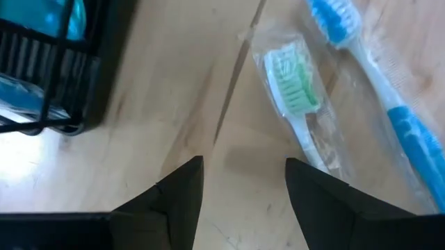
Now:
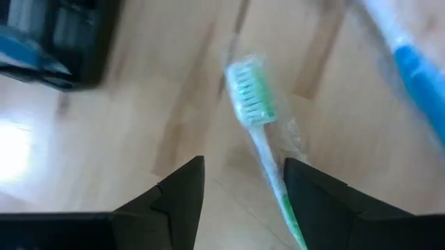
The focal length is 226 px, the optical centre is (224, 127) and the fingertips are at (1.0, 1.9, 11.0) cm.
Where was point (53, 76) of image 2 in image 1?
[53, 124]
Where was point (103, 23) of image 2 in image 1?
[107, 64]
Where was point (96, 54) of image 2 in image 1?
[98, 94]
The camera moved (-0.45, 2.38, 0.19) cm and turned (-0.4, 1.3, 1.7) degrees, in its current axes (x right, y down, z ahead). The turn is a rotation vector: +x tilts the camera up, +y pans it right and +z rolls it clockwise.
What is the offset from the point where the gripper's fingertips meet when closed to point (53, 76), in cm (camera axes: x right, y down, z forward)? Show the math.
In image 1: (53, 124)
Lens distortion: small
Without the rotation = (53, 124) rotated by (0.4, -1.3, -1.7) degrees = (45, 128)
Parallax in y = 128 - 76 = 52 px
Pixels from centre = 128 - 127 = 1 px
Depth = (focal length * move down - pixels from centre * move ahead) / parallax = (226 * 2.38 - 1 * 0.19) / 52 = (537.88 - 0.19) / 52 = 537.69 / 52 = 10.3 cm
Right of the camera = (x - centre x) * depth / focal length = (53 - 224) * 10.3 / 226 = -7.8 cm
Down from the camera = (y - centre y) * depth / focal length = (76 - 127) * 10.3 / 226 = -2.3 cm
Offset = (right, down, depth) - fingertips = (-7.8, -2.3, 10.3) - (1.0, 1.9, 11.0) = (-8.8, -4.2, -0.7) cm
If I closed now, would that point be between the fingertips? no
